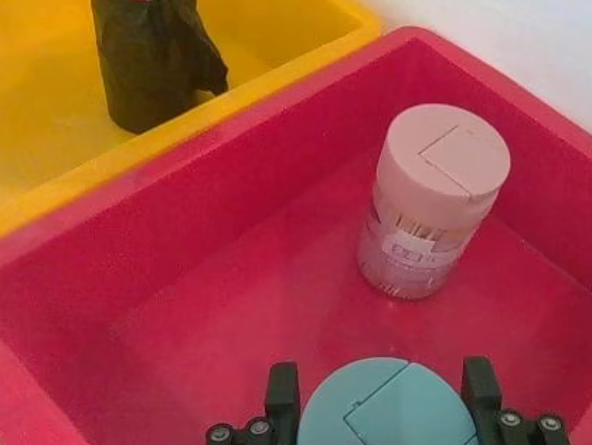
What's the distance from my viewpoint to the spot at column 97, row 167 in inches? 8.0 in
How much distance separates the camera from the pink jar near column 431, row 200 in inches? 7.9 in
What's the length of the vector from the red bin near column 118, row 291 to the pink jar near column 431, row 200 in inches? 5.0 in
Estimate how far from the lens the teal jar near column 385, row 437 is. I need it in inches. 4.9 in
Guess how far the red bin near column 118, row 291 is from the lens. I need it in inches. 9.0 in
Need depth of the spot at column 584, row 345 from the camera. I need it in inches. 9.9 in
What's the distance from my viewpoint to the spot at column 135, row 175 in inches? 8.1 in
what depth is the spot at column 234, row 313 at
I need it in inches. 9.8 in
